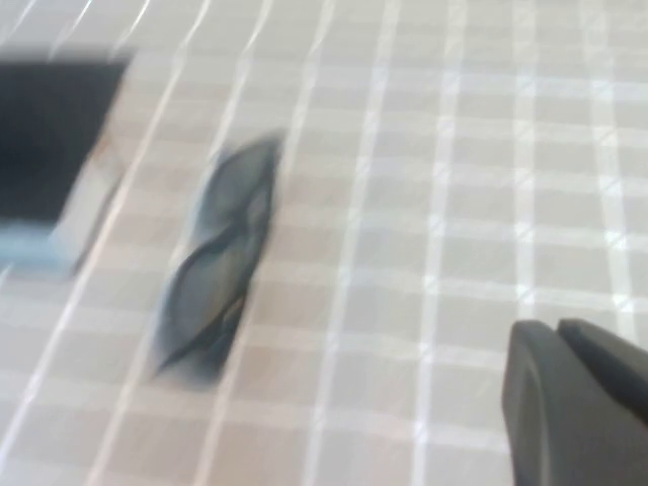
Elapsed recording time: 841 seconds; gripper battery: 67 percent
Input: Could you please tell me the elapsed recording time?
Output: The elapsed recording time is 841 seconds.
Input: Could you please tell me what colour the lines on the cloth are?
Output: The lines on the cloth are white.
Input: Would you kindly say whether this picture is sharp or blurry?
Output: The picture is quite blurry.
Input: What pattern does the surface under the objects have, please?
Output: A grid of crossing lines
Input: Estimate how far the spot located at 51,132 lies from the point at 632,45 in the physical scene. (Unit: inches) Number only.
Output: 16.3
